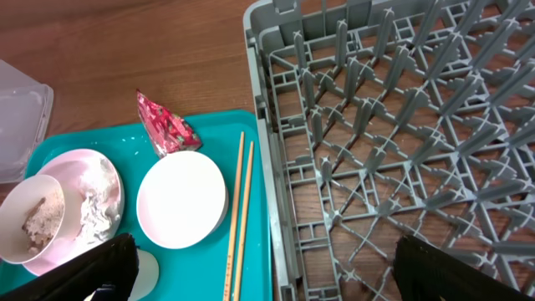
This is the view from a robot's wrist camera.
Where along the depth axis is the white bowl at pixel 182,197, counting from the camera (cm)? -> The depth is 37.4 cm.
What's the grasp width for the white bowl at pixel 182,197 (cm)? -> My estimate is 11.8 cm.
